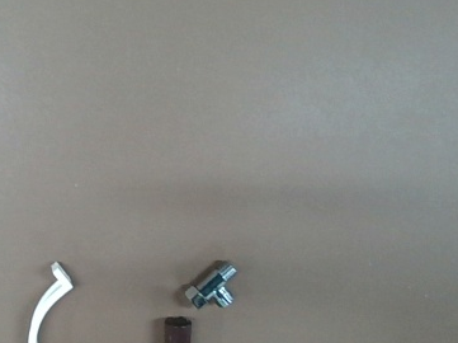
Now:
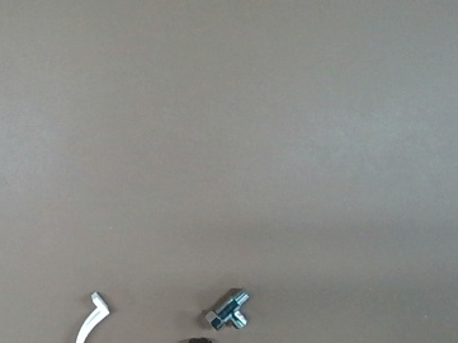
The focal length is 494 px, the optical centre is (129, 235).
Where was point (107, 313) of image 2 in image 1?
[70, 287]
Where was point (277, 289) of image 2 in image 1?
[267, 262]
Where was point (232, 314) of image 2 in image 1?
[216, 290]
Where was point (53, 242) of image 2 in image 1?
[6, 200]
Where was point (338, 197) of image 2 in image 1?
[341, 158]
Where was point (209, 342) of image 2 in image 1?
[189, 322]
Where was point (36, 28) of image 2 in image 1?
out of view
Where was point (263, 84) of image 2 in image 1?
[264, 17]
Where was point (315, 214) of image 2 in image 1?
[315, 176]
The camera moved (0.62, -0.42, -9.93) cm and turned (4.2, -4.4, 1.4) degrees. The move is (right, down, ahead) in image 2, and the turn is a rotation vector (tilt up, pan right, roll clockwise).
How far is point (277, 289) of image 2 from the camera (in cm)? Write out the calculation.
In image 1: (267, 262)
Lens distortion: small
With the camera's turn undone = (267, 262) rotated by (-4.2, 4.4, -1.4) degrees = (311, 296)
Disparity in x = 311 - 277 = 34 px
Pixels from centre = 311 - 129 = 182 px
Depth = (focal length * move right - pixels from centre * move ahead) / disparity = (494 * 0.62 - 182 * (-9.93)) / 34 = (306.28 - (-1807.26)) / 34 = 2113.54 / 34 = 62.2 cm
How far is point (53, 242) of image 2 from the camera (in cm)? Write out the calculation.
In image 1: (6, 200)
Lens distortion: small
With the camera's turn undone = (6, 200) rotated by (-4.2, 4.4, -1.4) degrees = (45, 239)
Disparity in x = 45 - 53 = -8 px, too small to triangulate
Estimated depth ≈ 60.6 cm
